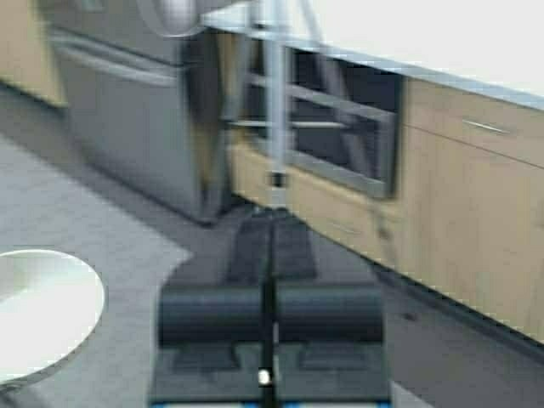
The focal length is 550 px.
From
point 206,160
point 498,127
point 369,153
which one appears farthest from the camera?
point 206,160

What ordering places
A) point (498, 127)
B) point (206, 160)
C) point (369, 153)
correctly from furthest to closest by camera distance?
1. point (206, 160)
2. point (369, 153)
3. point (498, 127)

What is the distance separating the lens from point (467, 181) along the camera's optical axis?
1510mm

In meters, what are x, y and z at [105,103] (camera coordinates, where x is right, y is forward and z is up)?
(-0.813, 2.332, 0.375)

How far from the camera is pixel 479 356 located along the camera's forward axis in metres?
1.590

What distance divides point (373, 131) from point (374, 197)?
22.9cm

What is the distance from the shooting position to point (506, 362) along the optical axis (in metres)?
1.567

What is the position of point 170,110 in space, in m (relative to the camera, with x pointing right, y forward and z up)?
(-0.472, 2.054, 0.301)

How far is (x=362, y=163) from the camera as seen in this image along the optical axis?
65.23 inches

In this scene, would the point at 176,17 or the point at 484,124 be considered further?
the point at 176,17

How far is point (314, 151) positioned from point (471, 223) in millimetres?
589

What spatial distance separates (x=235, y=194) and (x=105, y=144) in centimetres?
69.1

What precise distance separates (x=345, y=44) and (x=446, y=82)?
35.4cm

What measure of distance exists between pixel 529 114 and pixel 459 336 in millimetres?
719

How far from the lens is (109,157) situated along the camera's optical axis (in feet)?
8.270

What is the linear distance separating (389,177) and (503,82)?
462 mm

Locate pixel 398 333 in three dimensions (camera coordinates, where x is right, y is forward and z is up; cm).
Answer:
(31.3, 167.6, -44.0)

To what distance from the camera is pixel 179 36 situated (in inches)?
73.58

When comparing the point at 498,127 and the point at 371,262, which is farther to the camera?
the point at 371,262

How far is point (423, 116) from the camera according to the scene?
1515 mm

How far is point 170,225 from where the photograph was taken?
86.17 inches

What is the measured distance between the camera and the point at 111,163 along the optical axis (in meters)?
2.541

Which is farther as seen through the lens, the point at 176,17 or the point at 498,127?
the point at 176,17
